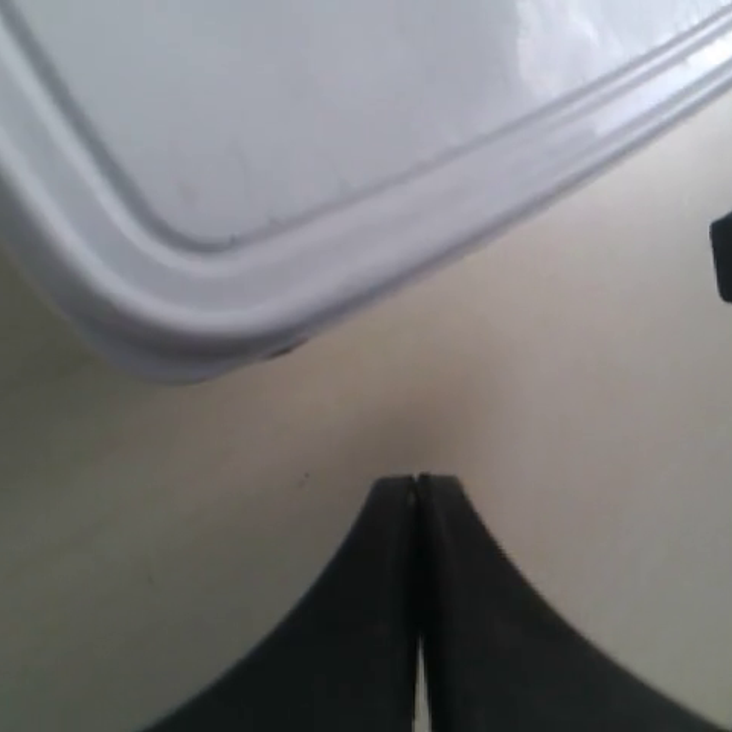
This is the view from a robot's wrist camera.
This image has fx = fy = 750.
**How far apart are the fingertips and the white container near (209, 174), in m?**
About 0.06 m

